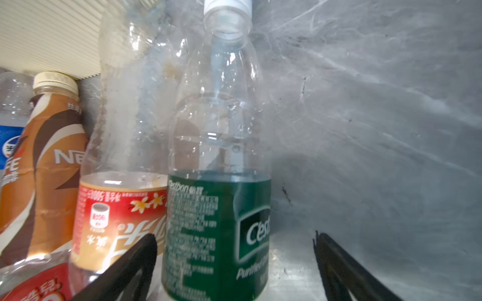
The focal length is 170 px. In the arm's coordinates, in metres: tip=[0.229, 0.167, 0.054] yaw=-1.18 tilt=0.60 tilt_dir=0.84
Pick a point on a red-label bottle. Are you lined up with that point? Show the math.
Red-label bottle: pixel (117, 208)
Where the gripper would land if lowered vertically: (233, 242)
Gap right in the picture: about -0.067 m
Gap up in the picture: about 0.016 m
Picture right, in the arm's axes = (cos(yaw), sin(yaw)) = (cos(-1.18), sin(-1.18)) = (0.381, -0.925)
Picture up, in the arm's axes = (-sin(yaw), cos(yaw)) = (0.925, 0.381)
Move = gap right * picture right + gap up * picture up = -0.067 * (0.381, -0.925) + 0.016 * (0.925, 0.381) = (-0.011, 0.068) m
Goal = tip + move = (0.229, 0.167) + (-0.011, 0.068) = (0.218, 0.235) m
Distance to move = sqrt((-0.011)^2 + 0.068^2) = 0.069 m
Lined up (within 0.02 m)? 0.069 >= 0.02, so no
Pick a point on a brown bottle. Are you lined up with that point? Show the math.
Brown bottle: pixel (49, 156)
Where the gripper would land if lowered vertically: (233, 242)
Gap right in the picture: about -0.152 m
Gap up in the picture: about 0.046 m
Picture right, in the arm's axes = (cos(yaw), sin(yaw)) = (cos(-1.18), sin(-1.18)) = (0.381, -0.925)
Picture up, in the arm's axes = (-sin(yaw), cos(yaw)) = (0.925, 0.381)
Move = gap right * picture right + gap up * picture up = -0.152 * (0.381, -0.925) + 0.046 * (0.925, 0.381) = (-0.015, 0.158) m
Goal = tip + move = (0.229, 0.167) + (-0.015, 0.158) = (0.214, 0.325) m
Distance to move = sqrt((-0.015)^2 + 0.158^2) = 0.159 m
Lined up (within 0.02 m)? 0.159 >= 0.02, so no
